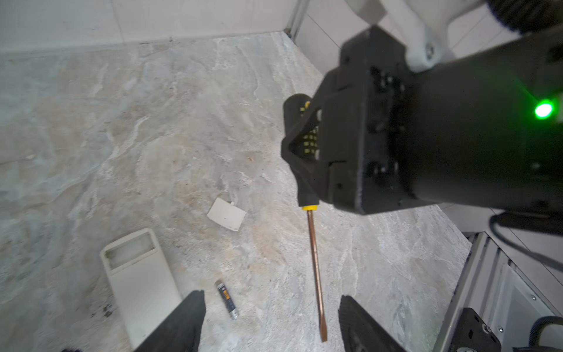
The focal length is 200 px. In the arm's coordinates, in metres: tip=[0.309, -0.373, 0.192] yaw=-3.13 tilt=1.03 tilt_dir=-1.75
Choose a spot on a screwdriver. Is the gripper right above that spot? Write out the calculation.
Screwdriver: pixel (296, 104)
Going straight down, the gripper lands at: (226, 308)
Offset right in the image ≈ 0.025 m
Offset up in the image ≈ 0.140 m
Image right, in the arm's axes = (cos(yaw), sin(yaw)) = (cos(-3.13), sin(-3.13)) = (-1.000, -0.012)
Image up, in the arm's axes = (-sin(yaw), cos(yaw)) = (0.012, -1.000)
Move = offset right * image right + offset up * image up = 0.025 * (-1.000, -0.012) + 0.140 * (0.012, -1.000) = (-0.023, -0.140) m
Target = tip + move = (0.309, -0.373) + (-0.023, -0.140) = (0.286, -0.513) m
Length of the move = sqrt((-0.023)^2 + (-0.140)^2) = 0.142 m
Lined up (within 0.02 m)? 0.142 >= 0.02, so no
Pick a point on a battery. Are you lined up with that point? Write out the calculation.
Battery: pixel (221, 287)
Going straight down, the gripper lands at: (226, 308)
Offset right in the image ≈ -0.008 m
Offset up in the image ≈ 0.021 m
Image right, in the arm's axes = (cos(yaw), sin(yaw)) = (cos(-3.13), sin(-3.13)) = (-1.000, -0.012)
Image up, in the arm's axes = (-sin(yaw), cos(yaw)) = (0.012, -1.000)
Move = offset right * image right + offset up * image up = -0.008 * (-1.000, -0.012) + 0.021 * (0.012, -1.000) = (0.008, -0.021) m
Target = tip + move = (0.309, -0.373) + (0.008, -0.021) = (0.317, -0.394) m
Length of the move = sqrt(0.008^2 + (-0.021)^2) = 0.022 m
Lined up (within 0.02 m)? 0.022 >= 0.02, so no
